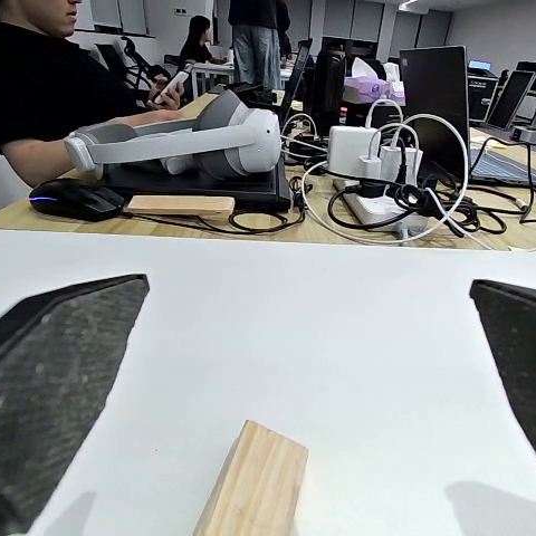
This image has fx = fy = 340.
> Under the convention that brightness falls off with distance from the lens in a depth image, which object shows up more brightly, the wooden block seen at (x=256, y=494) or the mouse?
The wooden block.
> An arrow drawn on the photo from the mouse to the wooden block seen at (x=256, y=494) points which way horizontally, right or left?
Right.
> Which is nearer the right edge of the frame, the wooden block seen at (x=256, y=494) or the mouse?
The wooden block.
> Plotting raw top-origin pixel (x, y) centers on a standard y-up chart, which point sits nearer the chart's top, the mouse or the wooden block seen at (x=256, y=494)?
The wooden block.
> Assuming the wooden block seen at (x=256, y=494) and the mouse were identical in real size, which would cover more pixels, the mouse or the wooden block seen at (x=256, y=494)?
The wooden block.
